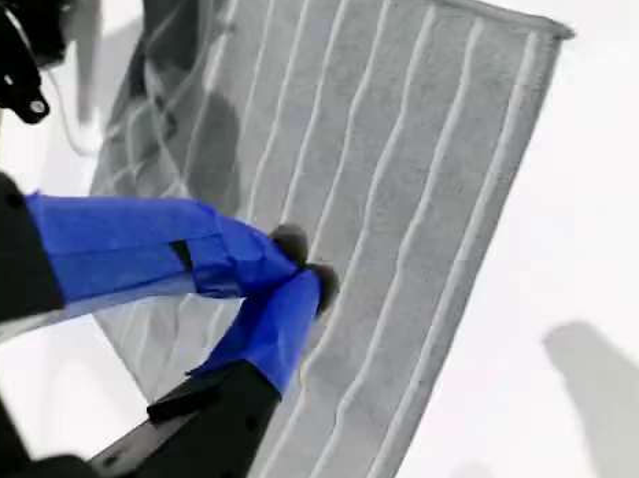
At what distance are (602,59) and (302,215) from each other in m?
0.156

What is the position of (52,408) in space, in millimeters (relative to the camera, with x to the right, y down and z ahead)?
(-210, 134, 512)

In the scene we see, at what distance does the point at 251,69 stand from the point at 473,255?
6.01 inches

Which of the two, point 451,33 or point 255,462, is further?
point 255,462

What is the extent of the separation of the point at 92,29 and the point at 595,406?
0.421 m

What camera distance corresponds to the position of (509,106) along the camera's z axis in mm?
213

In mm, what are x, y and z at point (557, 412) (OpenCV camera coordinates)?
(81, 59, 209)

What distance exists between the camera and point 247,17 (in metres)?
0.313

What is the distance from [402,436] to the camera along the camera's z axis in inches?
10.22

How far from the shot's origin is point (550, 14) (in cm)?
20.0

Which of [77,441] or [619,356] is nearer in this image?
[619,356]

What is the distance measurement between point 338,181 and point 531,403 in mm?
125

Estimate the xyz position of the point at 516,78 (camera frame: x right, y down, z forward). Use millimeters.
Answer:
(68, -56, 210)

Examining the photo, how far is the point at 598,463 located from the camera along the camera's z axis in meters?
0.199

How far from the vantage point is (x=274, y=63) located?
0.298 meters

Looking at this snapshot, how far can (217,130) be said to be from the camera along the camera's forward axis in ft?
1.112

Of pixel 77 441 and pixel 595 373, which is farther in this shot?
pixel 77 441

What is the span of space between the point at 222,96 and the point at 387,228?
12.6 centimetres

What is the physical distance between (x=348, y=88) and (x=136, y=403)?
264 mm

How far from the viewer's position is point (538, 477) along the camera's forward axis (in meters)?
0.215

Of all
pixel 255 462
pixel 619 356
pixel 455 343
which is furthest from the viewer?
pixel 255 462

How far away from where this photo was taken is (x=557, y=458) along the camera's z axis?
0.209 metres

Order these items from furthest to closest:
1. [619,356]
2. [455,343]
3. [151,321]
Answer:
[151,321] > [455,343] > [619,356]
